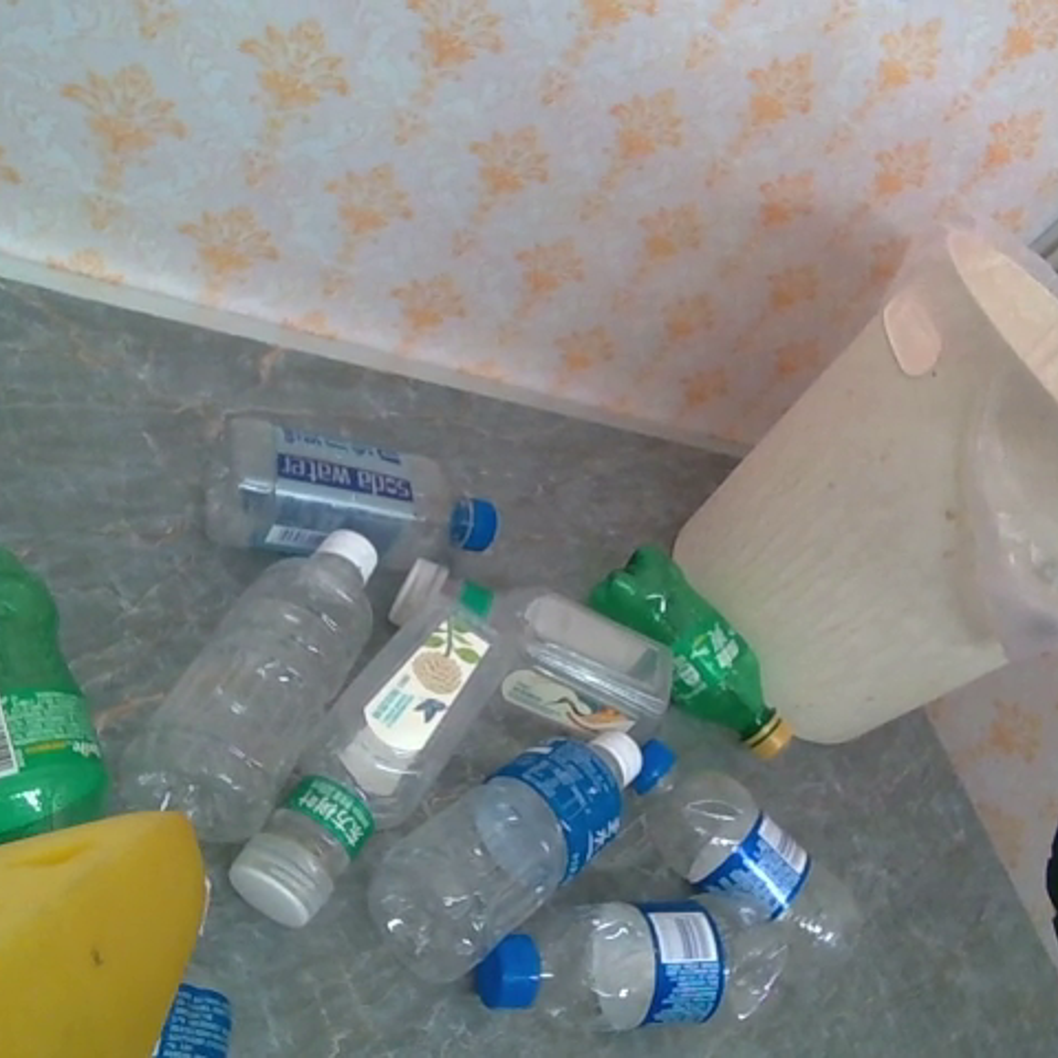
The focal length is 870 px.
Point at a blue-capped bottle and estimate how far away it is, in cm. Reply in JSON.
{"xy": [289, 486], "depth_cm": 44.2}
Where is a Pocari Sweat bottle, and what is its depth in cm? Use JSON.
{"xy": [474, 871], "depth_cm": 36.9}
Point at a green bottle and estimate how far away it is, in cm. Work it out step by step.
Pixel: (646, 596)
Opposite edges: (618, 572), (778, 747)
Apparent size = √((778 − 618)² + (747 − 572)²) = 237 px
Actual size ≈ 15.6 cm
Depth = focal length × actual size / apparent size = 870 × 15.6 / 237 = 57.3 cm
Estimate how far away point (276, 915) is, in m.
0.358
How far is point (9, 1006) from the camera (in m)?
0.068
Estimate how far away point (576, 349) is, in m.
0.726
